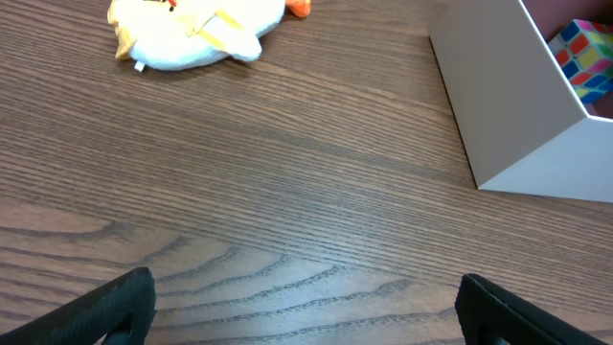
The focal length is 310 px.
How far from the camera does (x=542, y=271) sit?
22.0 cm

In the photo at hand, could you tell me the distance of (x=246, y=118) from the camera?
22.9 centimetres

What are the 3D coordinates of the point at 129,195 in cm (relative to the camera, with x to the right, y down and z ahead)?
(-10.5, 1.3, 18.2)

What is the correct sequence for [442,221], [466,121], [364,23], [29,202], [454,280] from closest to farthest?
1. [29,202]
2. [454,280]
3. [442,221]
4. [466,121]
5. [364,23]

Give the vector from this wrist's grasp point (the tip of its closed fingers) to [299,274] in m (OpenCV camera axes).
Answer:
(-0.004, 0.025, 0.086)

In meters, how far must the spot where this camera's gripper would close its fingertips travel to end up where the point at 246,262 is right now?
0.09

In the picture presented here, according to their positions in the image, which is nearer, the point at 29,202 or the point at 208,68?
the point at 29,202

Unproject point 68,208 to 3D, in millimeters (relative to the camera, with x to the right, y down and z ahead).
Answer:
(-133, 19, 171)

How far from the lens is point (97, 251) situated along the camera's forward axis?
16.4cm

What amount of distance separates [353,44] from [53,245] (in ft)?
0.92

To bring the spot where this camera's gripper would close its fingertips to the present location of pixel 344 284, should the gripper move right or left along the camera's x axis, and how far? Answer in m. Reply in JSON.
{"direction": "right", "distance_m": 0.022}

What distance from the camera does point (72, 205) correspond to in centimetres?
17.2

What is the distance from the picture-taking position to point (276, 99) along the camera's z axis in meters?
0.24

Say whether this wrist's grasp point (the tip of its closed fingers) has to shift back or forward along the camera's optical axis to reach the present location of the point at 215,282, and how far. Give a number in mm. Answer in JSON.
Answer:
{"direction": "forward", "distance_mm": 74}

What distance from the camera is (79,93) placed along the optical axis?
0.21 metres

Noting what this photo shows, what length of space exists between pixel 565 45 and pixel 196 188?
379mm

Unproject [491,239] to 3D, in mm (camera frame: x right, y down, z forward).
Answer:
(133, 48, 224)

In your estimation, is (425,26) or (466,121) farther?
(425,26)

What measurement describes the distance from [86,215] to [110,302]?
0.12 meters

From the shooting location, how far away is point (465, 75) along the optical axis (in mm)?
271

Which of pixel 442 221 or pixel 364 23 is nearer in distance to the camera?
pixel 442 221

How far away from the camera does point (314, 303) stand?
175mm

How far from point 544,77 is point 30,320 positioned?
0.31 m

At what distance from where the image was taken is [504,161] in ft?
0.73

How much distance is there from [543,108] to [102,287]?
0.799 ft

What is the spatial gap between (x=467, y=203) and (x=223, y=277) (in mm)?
183

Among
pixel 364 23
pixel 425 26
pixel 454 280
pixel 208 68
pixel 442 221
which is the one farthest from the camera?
pixel 425 26
